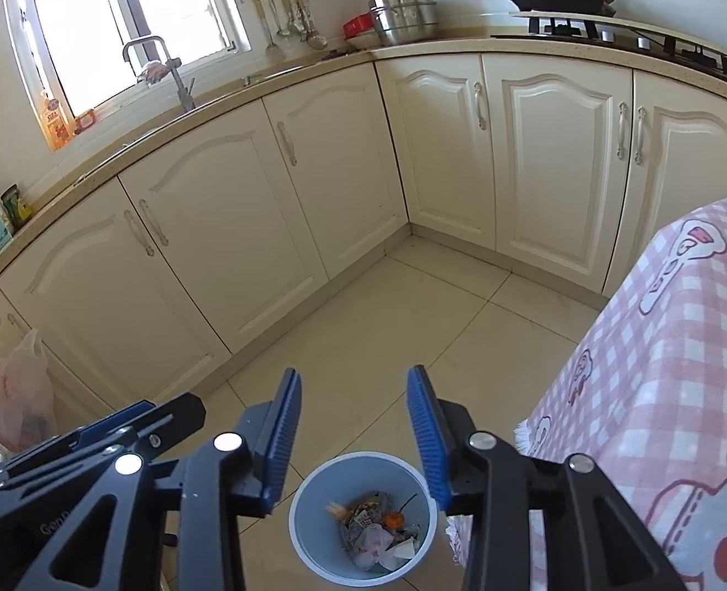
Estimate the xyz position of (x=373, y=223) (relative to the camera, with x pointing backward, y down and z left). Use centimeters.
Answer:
(-127.3, -27.0, -3.9)

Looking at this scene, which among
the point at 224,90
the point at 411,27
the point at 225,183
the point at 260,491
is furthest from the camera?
the point at 224,90

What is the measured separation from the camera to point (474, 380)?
893mm

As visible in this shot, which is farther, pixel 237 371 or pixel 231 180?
pixel 237 371

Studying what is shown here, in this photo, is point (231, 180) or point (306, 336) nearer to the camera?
point (231, 180)

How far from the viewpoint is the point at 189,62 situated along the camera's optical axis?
3.691 feet

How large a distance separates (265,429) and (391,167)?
1.25 m

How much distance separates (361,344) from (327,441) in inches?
13.27

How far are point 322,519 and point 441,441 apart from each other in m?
0.65

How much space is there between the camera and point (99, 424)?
0.13 meters

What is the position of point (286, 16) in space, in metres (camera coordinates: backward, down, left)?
(-1.153, -1.291, 0.341)

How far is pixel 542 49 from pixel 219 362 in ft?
4.22

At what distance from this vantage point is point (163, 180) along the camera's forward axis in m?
0.70

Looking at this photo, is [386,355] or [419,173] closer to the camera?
[386,355]

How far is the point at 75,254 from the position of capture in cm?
60.2

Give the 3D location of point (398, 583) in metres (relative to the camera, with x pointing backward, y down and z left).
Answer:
(-0.542, 0.627, -0.083)

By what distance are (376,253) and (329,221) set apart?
0.29 m

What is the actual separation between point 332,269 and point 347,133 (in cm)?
48.0

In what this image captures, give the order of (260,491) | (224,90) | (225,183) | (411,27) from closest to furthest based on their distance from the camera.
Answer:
(260,491)
(225,183)
(411,27)
(224,90)

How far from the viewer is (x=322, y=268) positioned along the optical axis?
1.19m

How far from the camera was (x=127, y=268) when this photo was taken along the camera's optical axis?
28.23 inches

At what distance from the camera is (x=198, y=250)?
84.2 centimetres

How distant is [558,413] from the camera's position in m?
0.31
